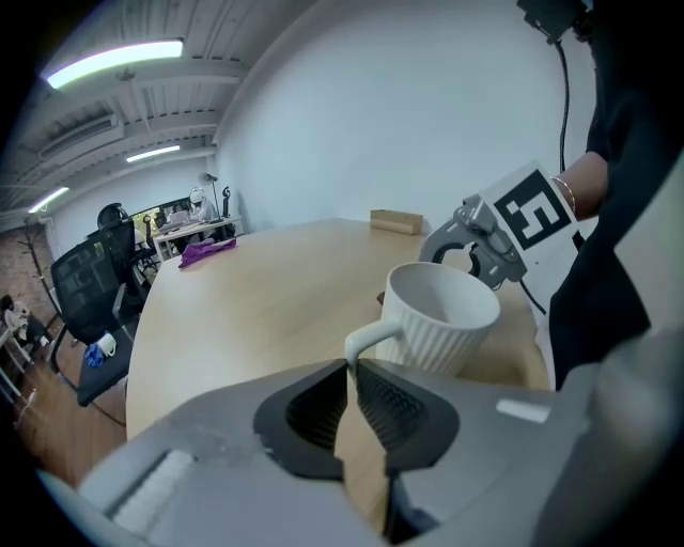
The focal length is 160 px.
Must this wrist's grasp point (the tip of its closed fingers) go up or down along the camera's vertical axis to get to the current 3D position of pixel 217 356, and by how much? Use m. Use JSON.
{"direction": "down", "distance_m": 0.042}

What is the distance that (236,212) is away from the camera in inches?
98.59

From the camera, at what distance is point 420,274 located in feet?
0.49

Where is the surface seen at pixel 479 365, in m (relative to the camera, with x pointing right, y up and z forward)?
(0.145, -0.098, 0.129)

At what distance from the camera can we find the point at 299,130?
98.2cm

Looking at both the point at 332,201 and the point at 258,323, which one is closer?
the point at 258,323

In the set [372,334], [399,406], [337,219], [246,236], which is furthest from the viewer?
[337,219]

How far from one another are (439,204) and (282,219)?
1428 millimetres

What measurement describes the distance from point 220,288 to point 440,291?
0.37 meters

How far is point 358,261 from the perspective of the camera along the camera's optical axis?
401 mm

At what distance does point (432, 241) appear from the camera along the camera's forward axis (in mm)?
179

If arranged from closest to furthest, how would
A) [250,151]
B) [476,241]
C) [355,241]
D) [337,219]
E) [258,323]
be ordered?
[476,241] → [258,323] → [355,241] → [337,219] → [250,151]

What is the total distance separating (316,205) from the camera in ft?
3.80

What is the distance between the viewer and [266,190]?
5.191 feet

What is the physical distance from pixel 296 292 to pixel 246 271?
0.17 metres

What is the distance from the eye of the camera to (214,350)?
0.15 meters

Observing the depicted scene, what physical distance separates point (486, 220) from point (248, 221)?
2793mm

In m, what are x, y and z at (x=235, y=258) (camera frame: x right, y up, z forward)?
(-0.324, 0.051, 0.427)

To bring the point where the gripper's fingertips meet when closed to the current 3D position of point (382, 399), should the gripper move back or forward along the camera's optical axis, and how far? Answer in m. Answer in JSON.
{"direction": "back", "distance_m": 0.037}

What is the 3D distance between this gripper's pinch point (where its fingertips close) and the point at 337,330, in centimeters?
9.2

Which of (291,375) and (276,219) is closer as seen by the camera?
(291,375)

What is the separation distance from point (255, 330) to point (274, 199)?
5.623 feet

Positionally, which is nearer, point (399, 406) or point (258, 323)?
point (399, 406)

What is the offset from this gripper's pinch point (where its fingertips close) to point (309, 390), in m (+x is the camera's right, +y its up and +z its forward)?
(-0.024, 0.000, -0.046)

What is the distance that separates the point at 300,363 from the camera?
0.15m

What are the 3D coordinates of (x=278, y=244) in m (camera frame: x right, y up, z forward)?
(-0.231, 0.109, 0.536)

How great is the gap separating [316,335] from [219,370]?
4.70 inches
